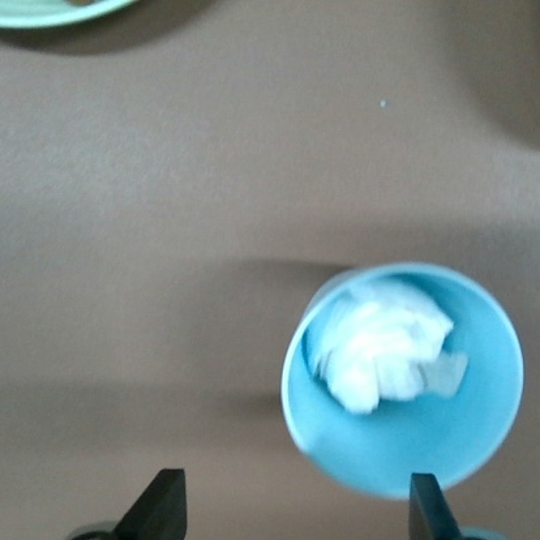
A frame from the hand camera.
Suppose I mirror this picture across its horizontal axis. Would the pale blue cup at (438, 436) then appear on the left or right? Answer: Right
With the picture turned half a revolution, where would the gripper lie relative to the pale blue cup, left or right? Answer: Right
